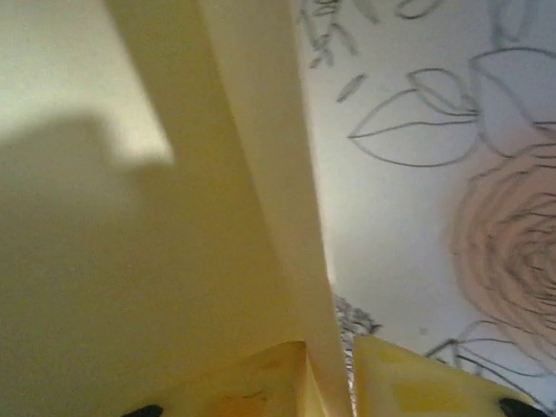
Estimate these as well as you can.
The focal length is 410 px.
Question: How far are the pincers' tips from the paper @ (480, 89)? Roughly is fine. Reply in plain English.
Answer: Distance is 65 millimeters.

